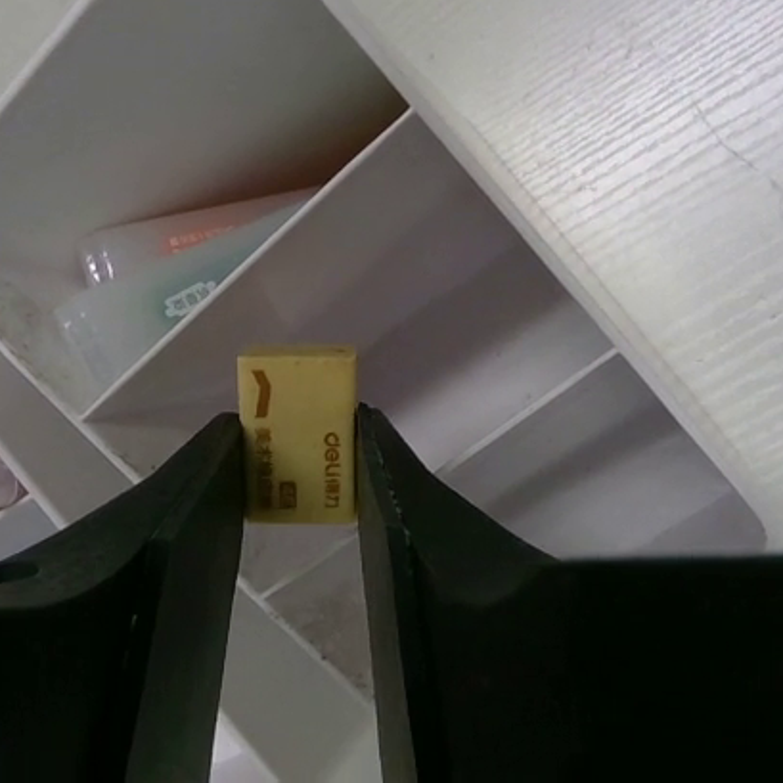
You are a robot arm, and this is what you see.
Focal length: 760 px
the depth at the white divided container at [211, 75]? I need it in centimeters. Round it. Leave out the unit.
15
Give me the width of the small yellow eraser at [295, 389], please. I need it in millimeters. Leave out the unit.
19
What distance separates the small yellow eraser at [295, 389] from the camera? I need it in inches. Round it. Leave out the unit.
5
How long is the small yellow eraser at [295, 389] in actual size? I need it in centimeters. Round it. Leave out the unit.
3
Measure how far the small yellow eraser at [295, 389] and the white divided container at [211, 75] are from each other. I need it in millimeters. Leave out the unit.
67
